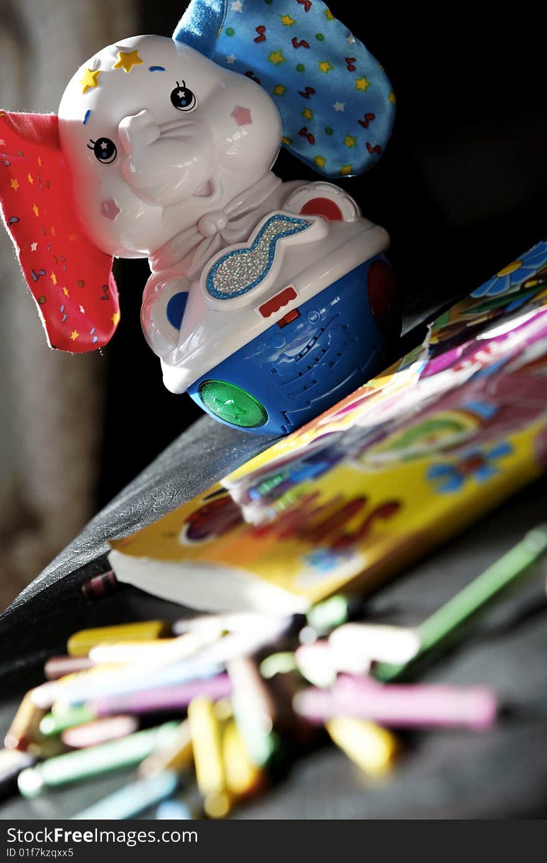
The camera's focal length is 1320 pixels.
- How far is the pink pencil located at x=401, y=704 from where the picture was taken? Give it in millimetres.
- around 405 mm
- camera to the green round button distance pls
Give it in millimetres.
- around 681 mm
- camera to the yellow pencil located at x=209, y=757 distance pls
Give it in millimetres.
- around 420 mm
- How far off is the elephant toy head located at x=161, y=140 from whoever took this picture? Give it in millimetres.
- around 638 mm
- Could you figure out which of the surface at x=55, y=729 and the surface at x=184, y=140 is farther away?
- the surface at x=184, y=140
